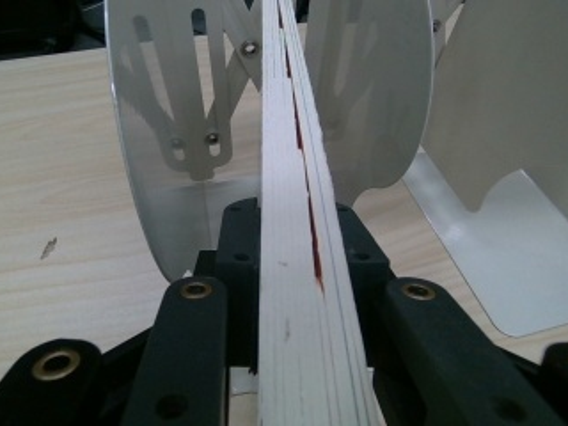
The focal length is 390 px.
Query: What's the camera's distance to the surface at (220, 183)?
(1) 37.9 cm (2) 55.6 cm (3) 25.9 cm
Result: 3
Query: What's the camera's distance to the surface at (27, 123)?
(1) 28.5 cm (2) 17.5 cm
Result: 1
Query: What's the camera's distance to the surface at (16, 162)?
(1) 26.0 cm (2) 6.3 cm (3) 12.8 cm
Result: 1
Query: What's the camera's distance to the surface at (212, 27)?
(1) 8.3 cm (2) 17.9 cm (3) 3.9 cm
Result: 2
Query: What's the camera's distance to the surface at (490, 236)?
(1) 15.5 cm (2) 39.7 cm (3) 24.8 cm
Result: 3
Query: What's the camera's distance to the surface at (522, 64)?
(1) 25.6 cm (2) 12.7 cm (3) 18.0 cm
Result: 3
